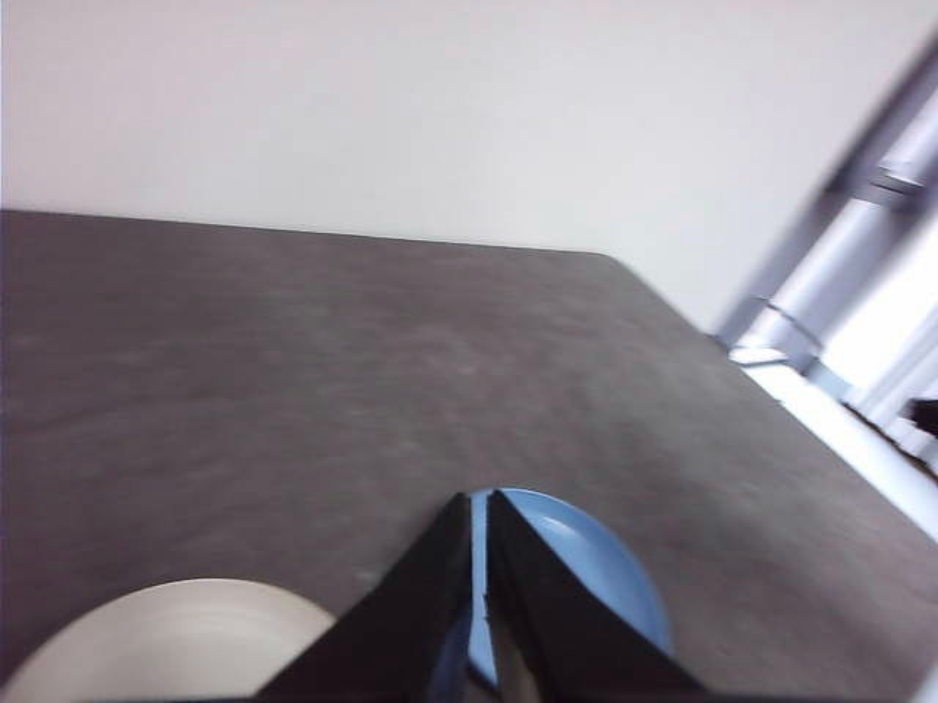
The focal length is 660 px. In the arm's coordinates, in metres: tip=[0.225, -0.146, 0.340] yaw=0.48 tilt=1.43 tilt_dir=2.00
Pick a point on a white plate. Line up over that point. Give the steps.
White plate: at (178, 637)
Spot straight below the gripper: below the picture
Offset right in the picture ≈ -0.079 m
Offset up in the picture ≈ 0.172 m
Picture right, in the arm's axes = (cos(yaw), sin(yaw)) = (cos(0.48), sin(0.48)) = (0.887, 0.462)
Picture up, in the arm's axes = (-sin(yaw), cos(yaw)) = (-0.462, 0.887)
Move = offset right * picture right + offset up * picture up = -0.079 * (0.887, 0.462) + 0.172 * (-0.462, 0.887) = (-0.150, 0.116) m
Target = tip + move = (0.225, -0.146) + (-0.150, 0.116) = (0.075, -0.030) m
Distance to move = sqrt((-0.150)^2 + 0.116^2) = 0.190 m
Lined up before moving (within 0.02 m)? 0.190 >= 0.02, so no
